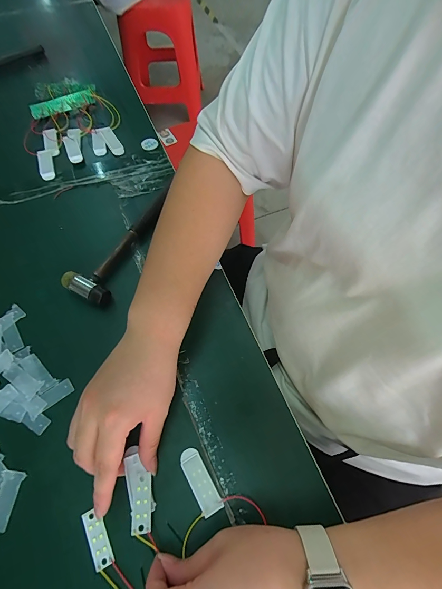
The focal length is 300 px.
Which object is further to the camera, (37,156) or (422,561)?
(37,156)

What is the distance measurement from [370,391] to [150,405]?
19.0 cm

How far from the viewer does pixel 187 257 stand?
0.302 meters

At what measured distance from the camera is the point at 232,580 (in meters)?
0.198

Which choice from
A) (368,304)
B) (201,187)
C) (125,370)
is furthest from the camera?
(201,187)

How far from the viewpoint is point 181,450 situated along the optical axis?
0.977ft

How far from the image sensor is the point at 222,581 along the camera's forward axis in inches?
7.75

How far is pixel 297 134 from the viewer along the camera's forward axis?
262mm

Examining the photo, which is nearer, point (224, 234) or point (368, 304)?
point (368, 304)

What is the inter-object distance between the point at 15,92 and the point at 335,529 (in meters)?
0.810

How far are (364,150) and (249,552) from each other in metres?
0.288

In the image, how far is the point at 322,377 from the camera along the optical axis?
0.941 feet

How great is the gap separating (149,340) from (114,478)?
4.53 inches

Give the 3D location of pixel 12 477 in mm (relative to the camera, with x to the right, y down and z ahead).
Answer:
(-199, 175, 284)

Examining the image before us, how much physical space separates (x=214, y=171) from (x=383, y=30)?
179 mm

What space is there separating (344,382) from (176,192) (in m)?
0.258

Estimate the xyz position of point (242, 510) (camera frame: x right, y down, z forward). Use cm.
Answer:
(2.0, 20.4, 28.0)

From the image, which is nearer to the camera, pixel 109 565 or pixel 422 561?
pixel 422 561

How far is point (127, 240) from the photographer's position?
0.390m

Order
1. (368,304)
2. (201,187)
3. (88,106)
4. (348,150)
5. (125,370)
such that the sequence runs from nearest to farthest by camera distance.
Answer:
(348,150)
(368,304)
(125,370)
(201,187)
(88,106)

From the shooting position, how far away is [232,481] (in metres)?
0.291

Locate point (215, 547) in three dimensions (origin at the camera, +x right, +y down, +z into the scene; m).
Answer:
(-0.004, 0.193, 0.227)

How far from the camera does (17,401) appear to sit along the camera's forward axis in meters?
0.311
